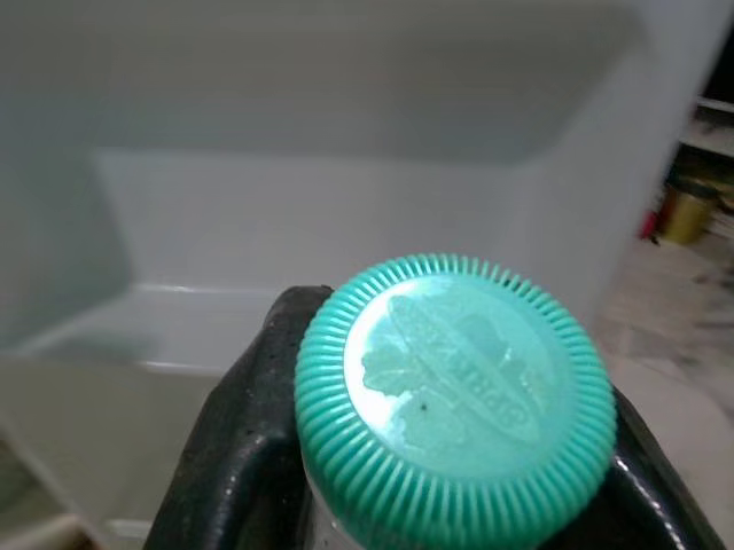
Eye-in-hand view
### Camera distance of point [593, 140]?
0.192 meters.

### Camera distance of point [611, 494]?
0.061 meters.

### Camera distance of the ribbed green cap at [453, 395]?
0.058 meters.

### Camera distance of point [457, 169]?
0.225 meters.

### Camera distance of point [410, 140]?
0.218 meters.

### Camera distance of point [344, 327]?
0.061 meters.

